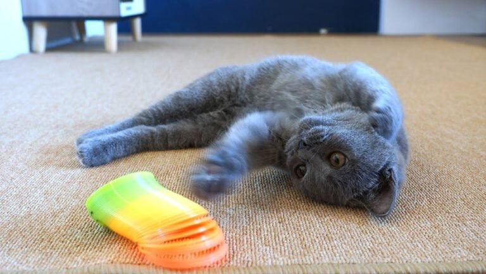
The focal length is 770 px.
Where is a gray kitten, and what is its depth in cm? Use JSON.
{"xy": [276, 130], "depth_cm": 88.5}
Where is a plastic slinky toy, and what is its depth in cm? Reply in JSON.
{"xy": [158, 222], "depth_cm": 68.4}
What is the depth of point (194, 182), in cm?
72.5
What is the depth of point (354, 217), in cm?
78.3
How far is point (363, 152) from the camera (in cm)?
79.1
